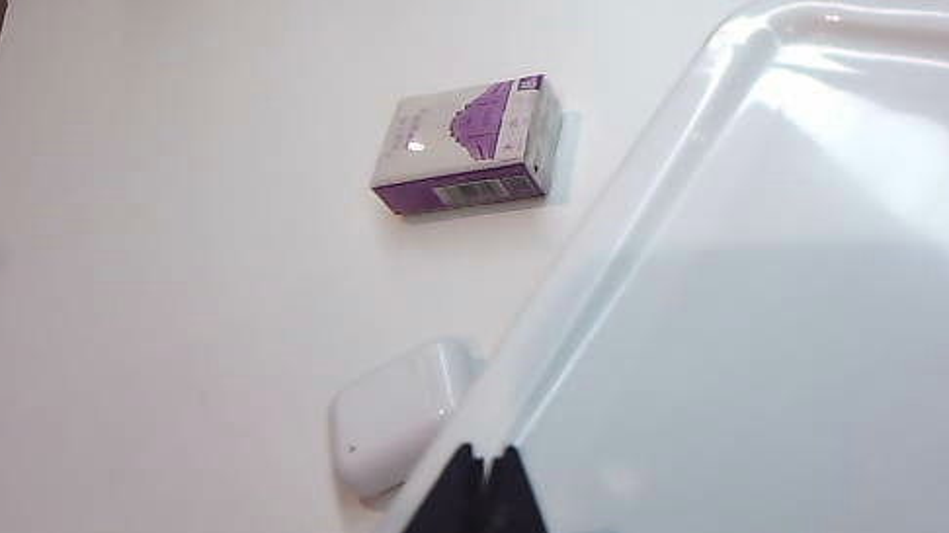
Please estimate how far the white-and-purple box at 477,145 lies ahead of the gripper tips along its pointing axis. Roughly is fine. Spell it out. ten inches
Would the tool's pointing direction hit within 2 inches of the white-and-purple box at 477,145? no
